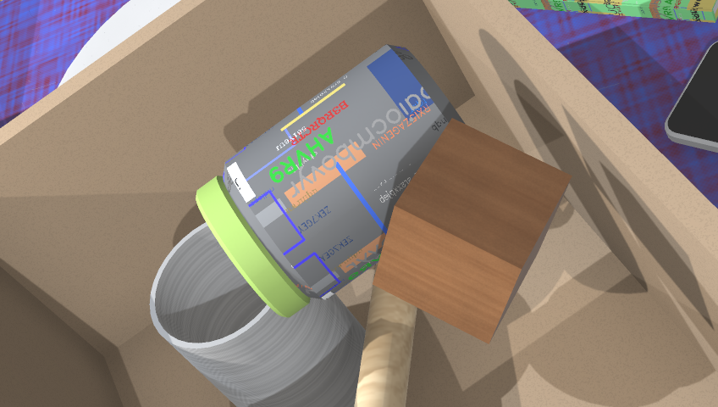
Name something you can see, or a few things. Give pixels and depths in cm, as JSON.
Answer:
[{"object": "mug", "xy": [262, 349], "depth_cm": 61.2}, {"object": "cube", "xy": [469, 229], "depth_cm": 47.5}]

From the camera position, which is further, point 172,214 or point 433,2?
point 172,214

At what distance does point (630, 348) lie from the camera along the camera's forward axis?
0.626 meters

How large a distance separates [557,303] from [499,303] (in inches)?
7.03

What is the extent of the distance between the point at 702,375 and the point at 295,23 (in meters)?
0.277

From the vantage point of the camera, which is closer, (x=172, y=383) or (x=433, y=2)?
(x=433, y=2)

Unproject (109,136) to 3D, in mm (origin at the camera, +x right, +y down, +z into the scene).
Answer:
(-133, -36, 679)

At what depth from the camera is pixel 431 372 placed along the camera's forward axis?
667 millimetres

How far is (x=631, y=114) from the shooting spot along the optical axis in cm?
71.4

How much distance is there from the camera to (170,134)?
0.695 m

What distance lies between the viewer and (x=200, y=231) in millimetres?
653

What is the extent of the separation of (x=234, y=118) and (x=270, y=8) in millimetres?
68

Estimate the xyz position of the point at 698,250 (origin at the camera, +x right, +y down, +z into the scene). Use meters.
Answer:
(0.121, 0.017, 0.456)

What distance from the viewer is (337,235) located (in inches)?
21.39

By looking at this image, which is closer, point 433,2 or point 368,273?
point 433,2

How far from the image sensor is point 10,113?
97.2 centimetres

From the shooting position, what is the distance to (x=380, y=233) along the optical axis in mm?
551

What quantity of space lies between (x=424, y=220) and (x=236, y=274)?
0.228m
